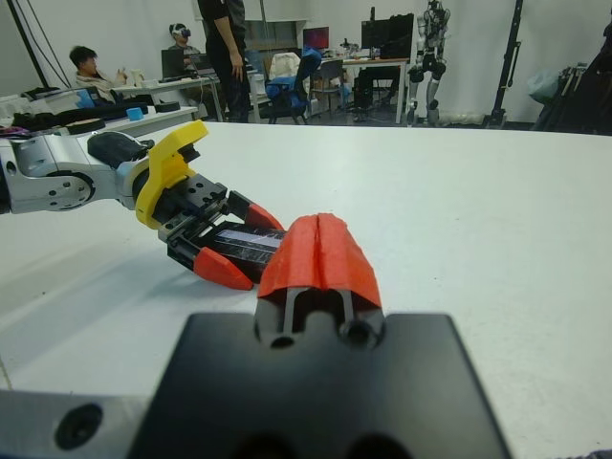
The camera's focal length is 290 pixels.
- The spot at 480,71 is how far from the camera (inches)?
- 101.8in.
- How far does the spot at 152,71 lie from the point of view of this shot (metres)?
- 3.055m.
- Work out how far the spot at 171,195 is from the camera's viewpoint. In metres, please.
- 0.245m.
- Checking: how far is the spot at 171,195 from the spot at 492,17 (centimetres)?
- 326.9cm.
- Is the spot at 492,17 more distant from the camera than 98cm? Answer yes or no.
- Yes.
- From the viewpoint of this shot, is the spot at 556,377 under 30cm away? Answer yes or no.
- Yes.
